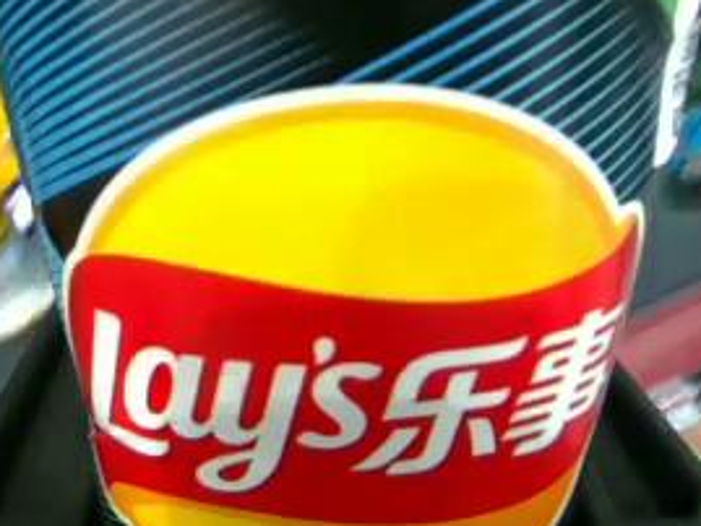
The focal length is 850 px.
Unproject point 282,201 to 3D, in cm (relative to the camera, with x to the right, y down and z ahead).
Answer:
(-0.4, -0.4, 5.5)

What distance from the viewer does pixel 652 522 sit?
78mm

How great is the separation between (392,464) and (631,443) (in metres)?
0.036

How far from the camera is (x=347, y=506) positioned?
0.211ft

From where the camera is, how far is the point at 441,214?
2.23 inches

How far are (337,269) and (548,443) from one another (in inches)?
0.93

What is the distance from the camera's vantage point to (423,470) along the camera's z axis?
64 millimetres

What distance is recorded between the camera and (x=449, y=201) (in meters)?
0.057

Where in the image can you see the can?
(347, 436)

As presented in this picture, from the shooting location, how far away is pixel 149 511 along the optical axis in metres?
0.067

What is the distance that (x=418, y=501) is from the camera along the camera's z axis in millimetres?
65

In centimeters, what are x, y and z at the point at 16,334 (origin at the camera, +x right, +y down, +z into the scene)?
(-18.1, 3.9, 44.1)

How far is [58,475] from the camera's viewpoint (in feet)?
0.254
